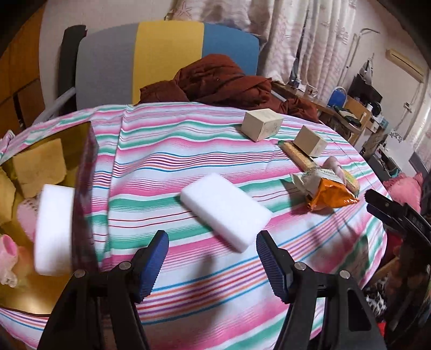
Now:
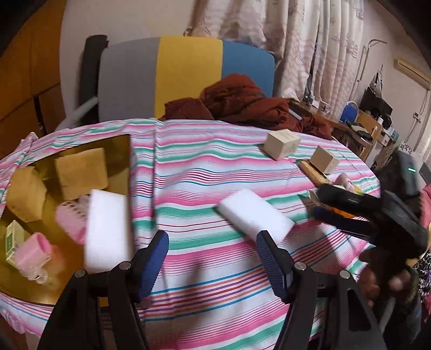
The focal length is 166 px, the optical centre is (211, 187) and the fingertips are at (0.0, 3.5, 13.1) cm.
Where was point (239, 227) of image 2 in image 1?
[205, 220]
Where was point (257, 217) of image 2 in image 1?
[227, 208]
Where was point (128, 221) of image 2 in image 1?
[74, 217]
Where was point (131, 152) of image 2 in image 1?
[90, 140]
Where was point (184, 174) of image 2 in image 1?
[145, 159]
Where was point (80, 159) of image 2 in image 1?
[38, 153]
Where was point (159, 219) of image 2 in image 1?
[111, 213]
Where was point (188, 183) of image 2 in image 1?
[148, 170]
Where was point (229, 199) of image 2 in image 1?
[191, 187]
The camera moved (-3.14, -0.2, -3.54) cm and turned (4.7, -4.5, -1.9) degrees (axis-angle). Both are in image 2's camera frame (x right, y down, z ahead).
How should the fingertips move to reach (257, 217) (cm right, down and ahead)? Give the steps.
In image 1: (227, 208)
Lens distortion: too large to triangulate
Depth by eye ~ 20.8 cm
Right of the camera ~ 6.0 cm
Down from the camera ~ 3.9 cm
Offset = (right, down, depth) - fingertips = (6.0, 3.9, 20.8) - (0.0, 3.5, 13.1) = (6.0, 0.4, 7.7) cm
If I closed now, would that point be between the fingertips? no
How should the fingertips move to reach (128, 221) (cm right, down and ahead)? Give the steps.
In image 1: (74, 217)
Lens distortion: too large to triangulate
Depth by eye ~ 16.0 cm
Right of the camera ~ -9.0 cm
Down from the camera ~ 3.7 cm
Offset = (right, down, depth) - fingertips = (-9.0, 3.7, 16.0) - (0.0, 3.5, 13.1) = (-9.0, 0.2, 2.9) cm
If I closed now, would that point be between the fingertips? no
